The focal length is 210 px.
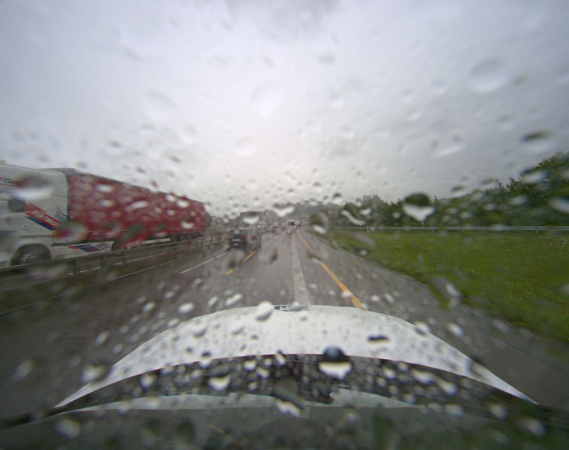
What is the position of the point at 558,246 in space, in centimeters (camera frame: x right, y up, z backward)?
(1138, -89, -862)

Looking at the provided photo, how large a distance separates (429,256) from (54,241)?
1577 centimetres

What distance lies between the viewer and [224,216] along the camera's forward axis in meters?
12.4

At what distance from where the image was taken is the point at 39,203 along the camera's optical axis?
312 inches

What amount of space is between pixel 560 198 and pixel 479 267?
854 inches

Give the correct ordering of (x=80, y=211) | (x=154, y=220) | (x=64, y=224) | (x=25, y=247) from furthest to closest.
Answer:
(x=154, y=220)
(x=80, y=211)
(x=64, y=224)
(x=25, y=247)

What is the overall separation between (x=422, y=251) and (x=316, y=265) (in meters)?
6.79

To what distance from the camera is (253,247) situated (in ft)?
41.2

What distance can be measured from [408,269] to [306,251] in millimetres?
5830

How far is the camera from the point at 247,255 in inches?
486

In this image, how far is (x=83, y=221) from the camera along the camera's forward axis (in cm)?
968

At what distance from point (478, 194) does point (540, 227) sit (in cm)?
916

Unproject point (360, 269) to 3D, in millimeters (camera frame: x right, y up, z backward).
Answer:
(2549, -1453, -7121)

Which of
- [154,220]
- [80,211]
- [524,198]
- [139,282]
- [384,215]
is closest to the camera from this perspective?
[139,282]

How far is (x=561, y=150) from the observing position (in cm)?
1959

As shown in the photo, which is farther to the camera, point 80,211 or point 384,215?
point 384,215

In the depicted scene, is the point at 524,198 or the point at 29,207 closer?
the point at 29,207

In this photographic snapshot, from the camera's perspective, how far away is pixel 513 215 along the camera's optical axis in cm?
2123

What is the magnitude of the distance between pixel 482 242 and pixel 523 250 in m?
2.88

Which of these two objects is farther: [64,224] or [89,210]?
[89,210]

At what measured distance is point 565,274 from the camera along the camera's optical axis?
5.40 meters

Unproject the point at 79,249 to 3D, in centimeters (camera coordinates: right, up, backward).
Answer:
(-884, -105, -949)

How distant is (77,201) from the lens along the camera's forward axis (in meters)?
9.51
